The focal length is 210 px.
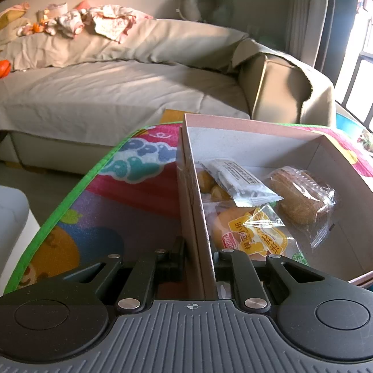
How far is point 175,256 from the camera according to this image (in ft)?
0.334

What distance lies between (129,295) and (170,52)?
1.222 m

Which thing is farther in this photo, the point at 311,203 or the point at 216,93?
the point at 216,93

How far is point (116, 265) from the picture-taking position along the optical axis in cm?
8.3

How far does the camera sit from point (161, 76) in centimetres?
78.8

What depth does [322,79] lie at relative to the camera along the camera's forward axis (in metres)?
0.510

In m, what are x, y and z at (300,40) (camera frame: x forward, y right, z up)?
(0.750, 0.540, 0.707)

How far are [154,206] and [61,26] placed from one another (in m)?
1.394

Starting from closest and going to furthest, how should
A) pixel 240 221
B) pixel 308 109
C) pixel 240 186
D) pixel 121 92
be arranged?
pixel 240 221
pixel 240 186
pixel 308 109
pixel 121 92

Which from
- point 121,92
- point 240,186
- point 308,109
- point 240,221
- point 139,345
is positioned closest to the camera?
point 139,345

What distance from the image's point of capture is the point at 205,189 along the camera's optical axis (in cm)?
20.0

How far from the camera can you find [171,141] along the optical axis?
286 millimetres

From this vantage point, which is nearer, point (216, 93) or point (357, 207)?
point (357, 207)

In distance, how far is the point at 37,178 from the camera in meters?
0.852

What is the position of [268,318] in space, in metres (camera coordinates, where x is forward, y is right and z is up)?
(0.050, 0.023, -0.038)

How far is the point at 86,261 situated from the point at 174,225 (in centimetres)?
8.2

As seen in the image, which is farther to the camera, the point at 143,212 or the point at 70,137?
the point at 70,137

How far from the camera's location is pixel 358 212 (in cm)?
17.1

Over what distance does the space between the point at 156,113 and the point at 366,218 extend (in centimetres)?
60.9

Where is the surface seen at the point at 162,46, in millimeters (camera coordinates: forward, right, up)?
(995, -138, 762)

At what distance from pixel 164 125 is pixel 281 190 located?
0.205 metres

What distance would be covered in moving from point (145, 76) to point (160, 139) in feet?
2.112

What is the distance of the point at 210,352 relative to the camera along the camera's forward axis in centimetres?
4.0
